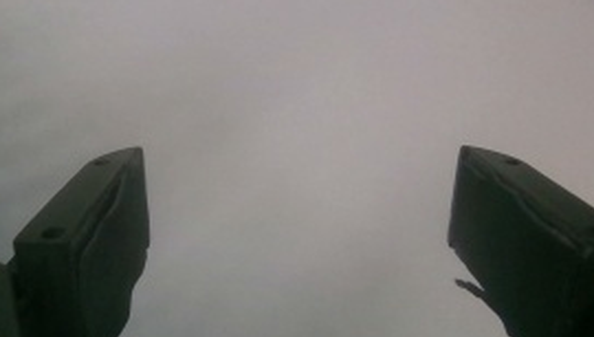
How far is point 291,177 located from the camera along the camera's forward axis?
20.5 centimetres

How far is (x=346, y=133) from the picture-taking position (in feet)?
0.72

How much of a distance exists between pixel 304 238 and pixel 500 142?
11.4cm

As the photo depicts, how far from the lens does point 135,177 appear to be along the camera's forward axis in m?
0.09

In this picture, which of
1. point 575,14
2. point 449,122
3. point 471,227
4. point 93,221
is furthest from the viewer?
point 575,14

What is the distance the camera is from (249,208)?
19.6cm

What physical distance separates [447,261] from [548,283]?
0.14m

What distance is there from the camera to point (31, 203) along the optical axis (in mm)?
171

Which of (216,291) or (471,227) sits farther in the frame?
(216,291)

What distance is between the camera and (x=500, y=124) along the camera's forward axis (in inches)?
9.73

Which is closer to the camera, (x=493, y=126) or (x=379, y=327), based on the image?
(x=379, y=327)

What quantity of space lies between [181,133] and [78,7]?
7.2cm

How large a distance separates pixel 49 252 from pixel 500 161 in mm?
82

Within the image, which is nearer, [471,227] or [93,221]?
[93,221]

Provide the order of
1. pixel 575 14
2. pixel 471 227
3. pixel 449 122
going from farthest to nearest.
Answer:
1. pixel 575 14
2. pixel 449 122
3. pixel 471 227

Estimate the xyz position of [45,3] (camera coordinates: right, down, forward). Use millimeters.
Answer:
(-108, -71, 193)

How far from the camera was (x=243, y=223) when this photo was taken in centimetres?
19.4

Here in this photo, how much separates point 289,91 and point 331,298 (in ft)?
0.30

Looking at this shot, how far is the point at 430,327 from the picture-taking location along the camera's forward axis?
206 mm

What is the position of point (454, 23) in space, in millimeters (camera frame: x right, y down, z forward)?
(82, -77, 257)

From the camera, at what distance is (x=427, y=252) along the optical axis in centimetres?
21.6

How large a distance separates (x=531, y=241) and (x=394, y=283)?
0.13m

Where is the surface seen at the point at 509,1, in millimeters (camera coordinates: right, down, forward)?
(117, -93, 273)
